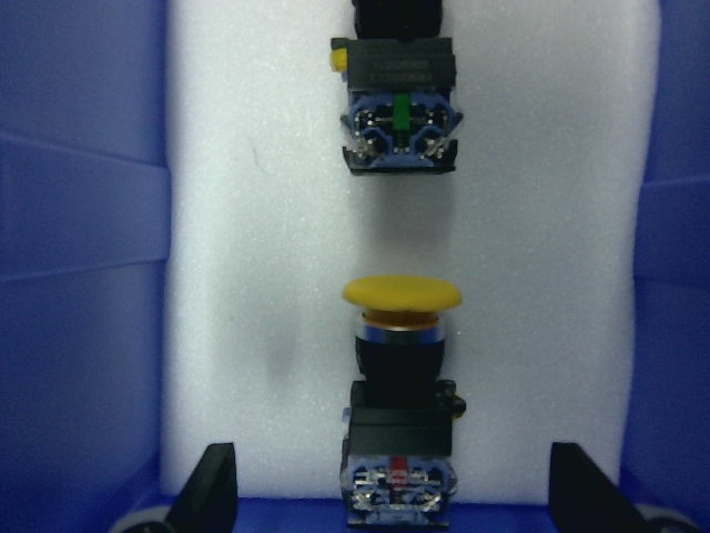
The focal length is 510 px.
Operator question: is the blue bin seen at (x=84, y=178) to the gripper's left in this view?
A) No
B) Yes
B
